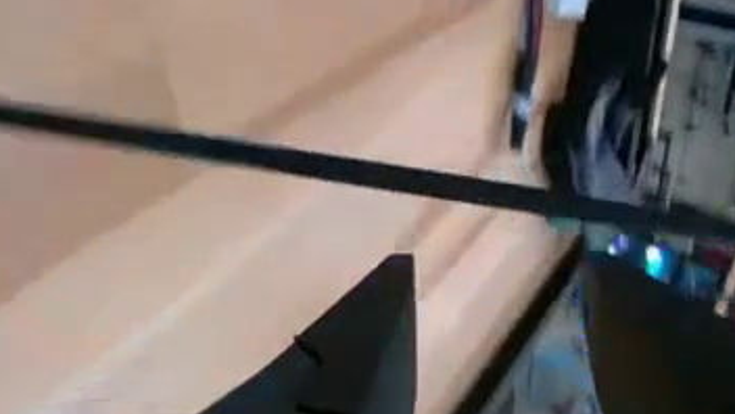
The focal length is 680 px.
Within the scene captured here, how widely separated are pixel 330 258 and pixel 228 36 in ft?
0.398

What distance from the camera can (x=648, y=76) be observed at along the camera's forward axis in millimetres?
581

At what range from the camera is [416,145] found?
13.45 inches

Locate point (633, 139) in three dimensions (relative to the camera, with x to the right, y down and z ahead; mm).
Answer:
(255, -65, 622)

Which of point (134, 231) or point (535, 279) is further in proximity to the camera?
point (535, 279)

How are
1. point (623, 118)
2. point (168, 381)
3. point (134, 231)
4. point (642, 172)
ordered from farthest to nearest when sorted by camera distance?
point (642, 172), point (623, 118), point (168, 381), point (134, 231)

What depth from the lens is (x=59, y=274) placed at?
0.202 m

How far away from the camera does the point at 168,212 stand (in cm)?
22.5

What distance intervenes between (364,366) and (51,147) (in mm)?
146

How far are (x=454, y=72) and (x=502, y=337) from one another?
278mm

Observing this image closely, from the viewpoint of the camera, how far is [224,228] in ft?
0.818

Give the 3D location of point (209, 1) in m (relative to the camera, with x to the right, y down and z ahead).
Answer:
(-0.048, -0.063, 0.211)

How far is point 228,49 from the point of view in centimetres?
22.3

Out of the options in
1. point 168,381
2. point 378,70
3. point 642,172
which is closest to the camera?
point 168,381

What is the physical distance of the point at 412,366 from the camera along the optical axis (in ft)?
0.326

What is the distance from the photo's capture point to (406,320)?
83mm

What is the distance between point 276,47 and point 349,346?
0.602 feet

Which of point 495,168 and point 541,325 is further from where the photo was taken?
point 541,325

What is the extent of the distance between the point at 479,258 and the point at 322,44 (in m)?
0.237

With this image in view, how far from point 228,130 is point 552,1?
0.269 m

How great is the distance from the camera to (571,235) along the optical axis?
24.47 inches

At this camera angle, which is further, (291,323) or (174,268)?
(291,323)

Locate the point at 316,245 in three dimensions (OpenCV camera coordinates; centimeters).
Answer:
(-2.1, 1.6, 29.8)
